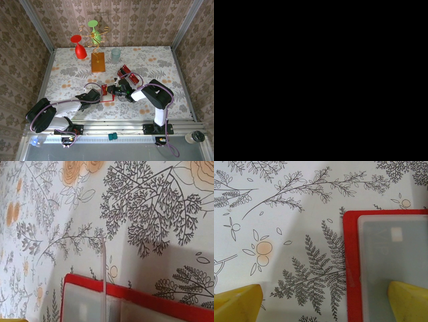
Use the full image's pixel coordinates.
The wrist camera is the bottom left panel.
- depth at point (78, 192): 207 mm.
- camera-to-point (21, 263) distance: 314 mm.
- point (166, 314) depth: 111 mm.
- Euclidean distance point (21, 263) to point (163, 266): 236 mm.
